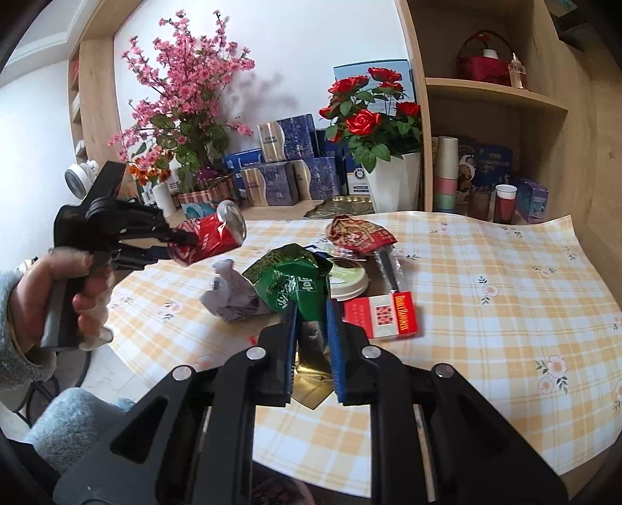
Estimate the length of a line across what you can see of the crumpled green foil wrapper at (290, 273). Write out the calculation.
Actual span ~ 4.1 cm
Edges: (278, 312), (300, 245)
Span in pixels = sqrt((300 - 278)**2 + (312 - 245)**2) = 71 px
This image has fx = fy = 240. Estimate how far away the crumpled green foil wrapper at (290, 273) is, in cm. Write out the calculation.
Depth = focal length * actual span / span in pixels = 240 * 4.1 / 71 = 13.9 cm
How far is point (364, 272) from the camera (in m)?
0.314
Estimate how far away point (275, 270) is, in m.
0.133
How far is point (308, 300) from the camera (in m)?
0.123
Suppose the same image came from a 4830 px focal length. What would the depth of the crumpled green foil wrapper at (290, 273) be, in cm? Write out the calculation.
Depth = focal length * actual span / span in pixels = 4830 * 4.1 / 71 = 278.9 cm
